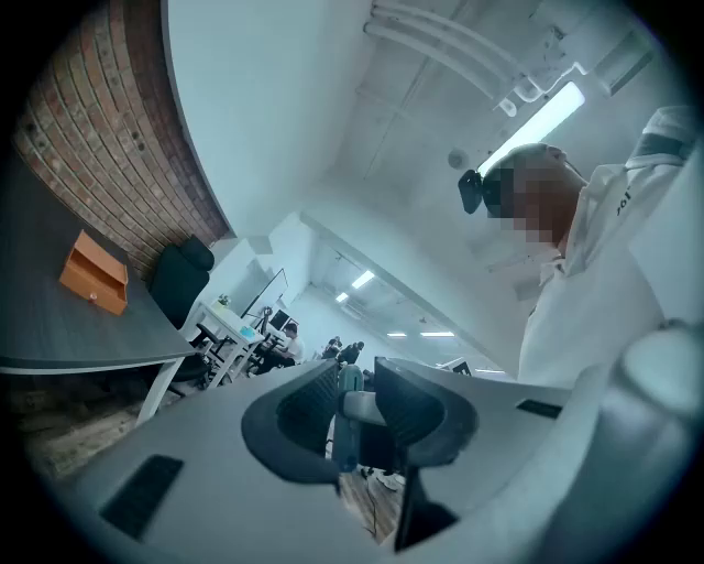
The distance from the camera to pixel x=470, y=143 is 118 centimetres.
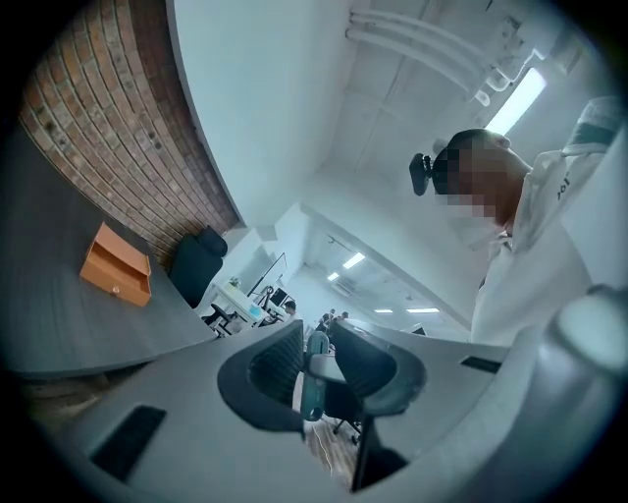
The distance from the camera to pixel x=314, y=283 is 561 centimetres.
